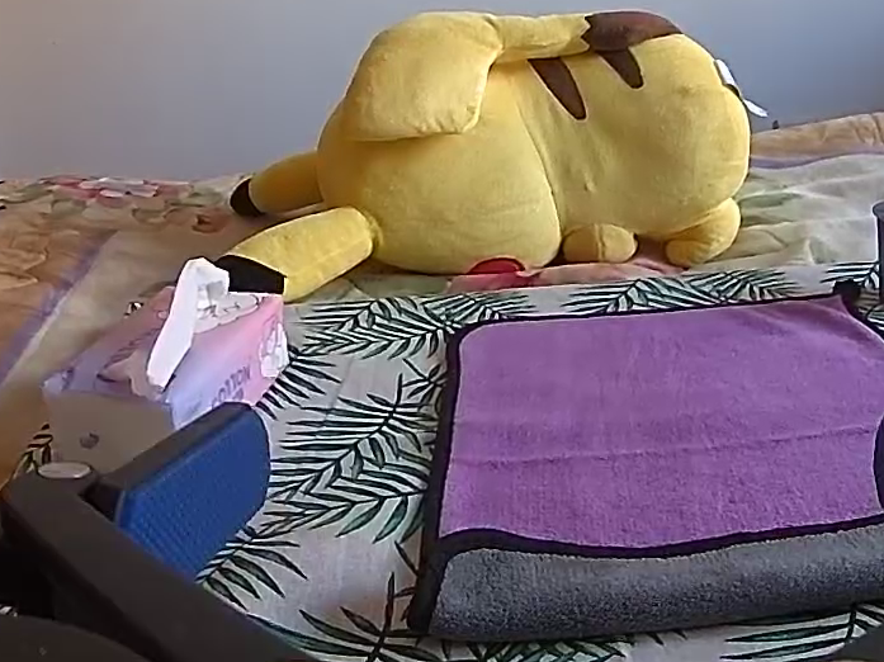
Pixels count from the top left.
Prompt: Up or down in the image: which way must the yellow plush toy move to reach the tissue box at <188, 367>?
Response: down

Prompt: To reach the tissue box at <188, 367>, which way would the yellow plush toy need to slide across the image, right or left?
Response: left

Prompt: Imagine the robot picked up the yellow plush toy and placed it at the tissue box at <188, 367>. Would it have moved the object closer to the camera or farther from the camera?
Response: closer

Prompt: To get to the purple towel at <672, 417>, must the tissue box at <188, 367> move right or left in the picture?
Response: right

Prompt: which direction in depth does the yellow plush toy travel to get to the purple towel at <672, 417>: farther from the camera or closer to it?
Response: closer

Prompt: On screen, must the yellow plush toy move down or up to reach the purple towel at <672, 417>?
Response: down

Prompt: Based on the photo, is the yellow plush toy narrow enough to grip with fingers that open to 0.1 m?
Response: nope

